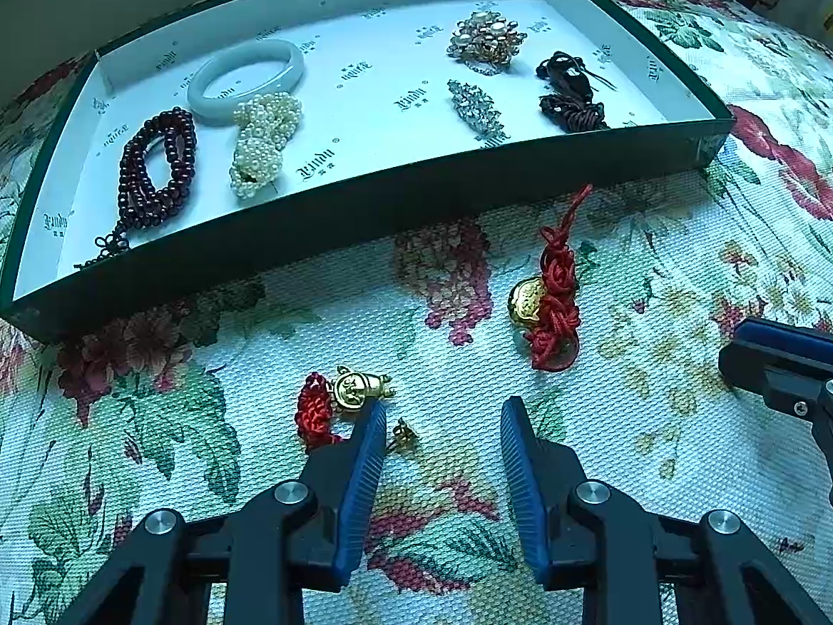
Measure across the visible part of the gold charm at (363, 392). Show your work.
Actual size ≈ 1.7 cm
Edge pixels: (332, 386), (386, 397)
Size in pixels = √((386 − 332)² + (397 − 386)²) = 55 px
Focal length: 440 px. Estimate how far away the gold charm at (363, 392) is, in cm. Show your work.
Distance = focal length × actual size / size in pixels = 440 × 1.7 / 55 = 13.6 cm
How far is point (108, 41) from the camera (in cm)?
33.1
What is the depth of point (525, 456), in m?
0.09
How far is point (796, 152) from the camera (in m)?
0.21
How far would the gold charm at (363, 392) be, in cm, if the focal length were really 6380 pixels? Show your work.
Distance = focal length × actual size / size in pixels = 6380 × 1.7 / 55 = 197.2 cm
